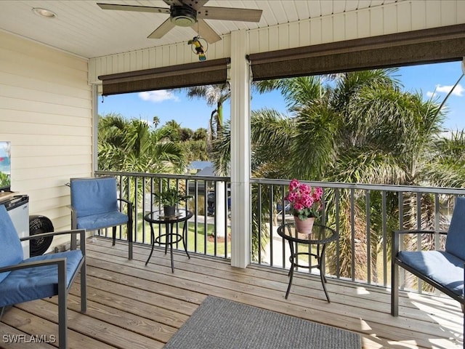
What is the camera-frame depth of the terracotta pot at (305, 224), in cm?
232.6
